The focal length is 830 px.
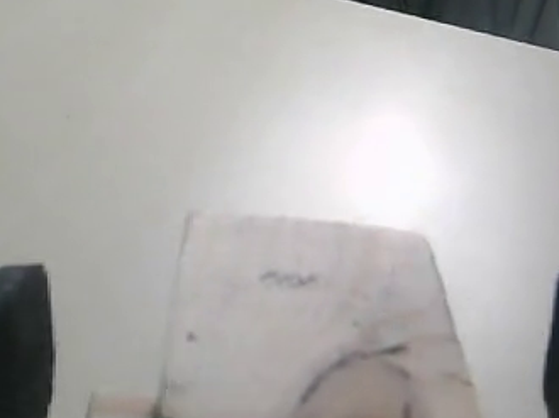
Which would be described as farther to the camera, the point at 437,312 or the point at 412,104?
the point at 412,104

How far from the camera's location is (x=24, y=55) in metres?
0.634

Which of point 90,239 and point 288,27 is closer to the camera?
point 90,239

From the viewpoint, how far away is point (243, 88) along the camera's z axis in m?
0.650

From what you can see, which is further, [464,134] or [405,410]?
[464,134]

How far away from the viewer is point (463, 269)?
507mm

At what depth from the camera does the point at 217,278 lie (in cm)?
11.8

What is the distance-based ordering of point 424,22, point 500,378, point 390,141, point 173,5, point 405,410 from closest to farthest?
point 405,410 < point 500,378 < point 390,141 < point 173,5 < point 424,22

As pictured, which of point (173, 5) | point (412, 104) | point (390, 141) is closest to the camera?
point (390, 141)

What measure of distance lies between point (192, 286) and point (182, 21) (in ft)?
2.121

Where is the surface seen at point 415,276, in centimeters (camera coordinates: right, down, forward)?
(2.0, 1.0, 12.5)

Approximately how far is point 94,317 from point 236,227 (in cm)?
31.8

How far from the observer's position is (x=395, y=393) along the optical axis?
0.107 meters

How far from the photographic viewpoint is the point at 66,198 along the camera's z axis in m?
0.501

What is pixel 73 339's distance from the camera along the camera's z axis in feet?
1.366

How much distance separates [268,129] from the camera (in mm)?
603

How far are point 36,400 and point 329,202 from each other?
16.91 inches

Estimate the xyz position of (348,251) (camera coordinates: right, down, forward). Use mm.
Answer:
(10, 6, 128)

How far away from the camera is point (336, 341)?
11.2 cm

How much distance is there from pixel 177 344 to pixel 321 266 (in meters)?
0.026

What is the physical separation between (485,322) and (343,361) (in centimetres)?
38.1

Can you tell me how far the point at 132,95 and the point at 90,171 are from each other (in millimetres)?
105

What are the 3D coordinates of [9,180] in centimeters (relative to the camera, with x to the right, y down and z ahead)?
(-16.2, -1.8, 50.7)
